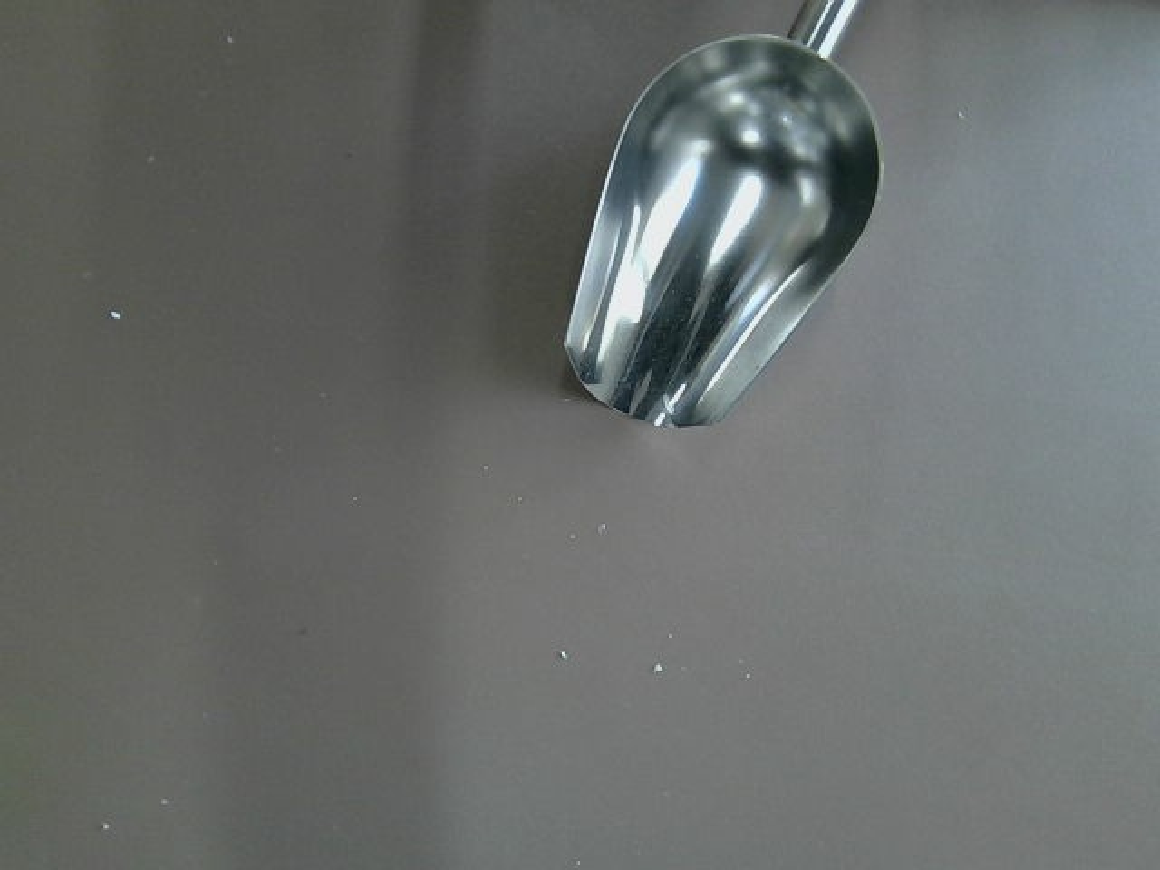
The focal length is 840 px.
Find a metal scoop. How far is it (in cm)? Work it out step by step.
Pixel: (725, 238)
Edges: (609, 164), (855, 246)
Apparent size = sqrt((855 - 609)**2 + (246 - 164)**2) = 259 px
Real size ~ 9.6 cm
Depth = focal length * real size / apparent size = 840 * 9.6 / 259 = 31.1 cm
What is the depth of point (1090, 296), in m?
0.355
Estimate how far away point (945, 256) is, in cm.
35.1
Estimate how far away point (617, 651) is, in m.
0.347
